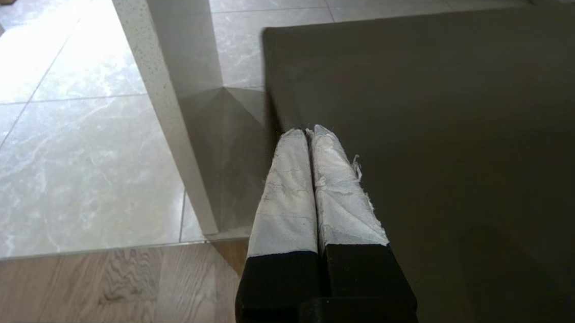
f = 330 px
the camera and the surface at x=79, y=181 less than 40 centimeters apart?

No

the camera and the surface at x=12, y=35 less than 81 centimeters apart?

No

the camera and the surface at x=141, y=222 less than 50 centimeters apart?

No

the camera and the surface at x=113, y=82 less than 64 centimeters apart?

No

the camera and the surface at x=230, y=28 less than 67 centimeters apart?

No

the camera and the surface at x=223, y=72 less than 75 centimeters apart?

No

